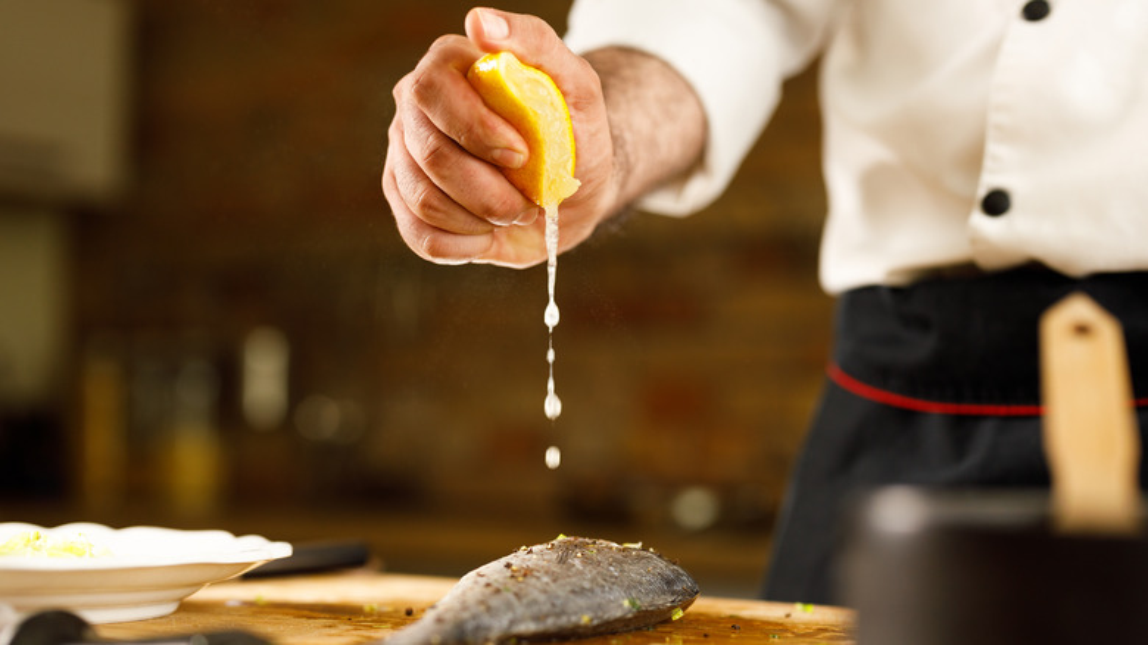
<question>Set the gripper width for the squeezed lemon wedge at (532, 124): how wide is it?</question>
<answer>Probably around 0.039 m.</answer>
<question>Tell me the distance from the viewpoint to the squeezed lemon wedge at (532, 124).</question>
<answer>Close to 0.819 m.</answer>
